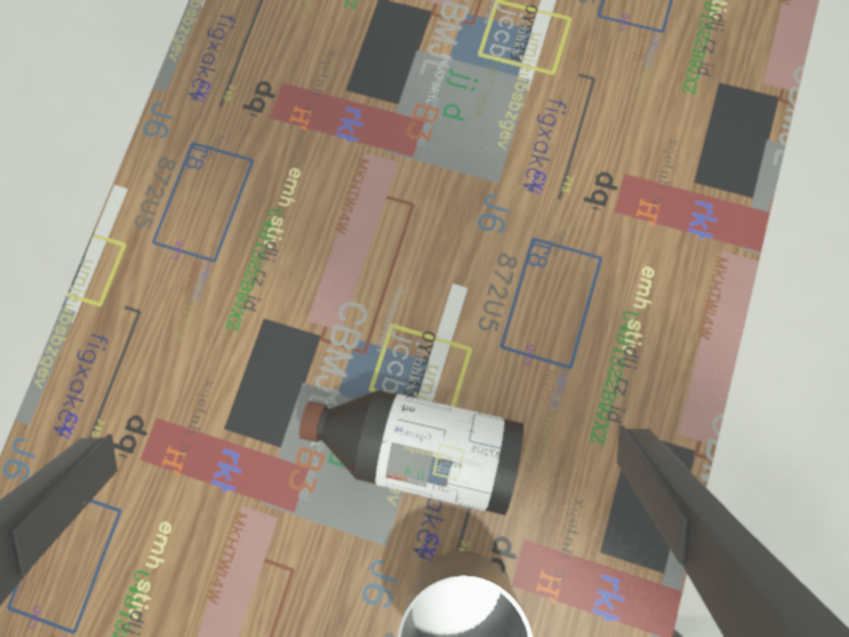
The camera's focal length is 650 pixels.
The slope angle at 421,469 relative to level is 25 deg.
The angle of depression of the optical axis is 79 deg.
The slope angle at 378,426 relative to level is 13 deg.
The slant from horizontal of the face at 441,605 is 0 deg.
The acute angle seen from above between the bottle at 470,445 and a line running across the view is 13 deg.
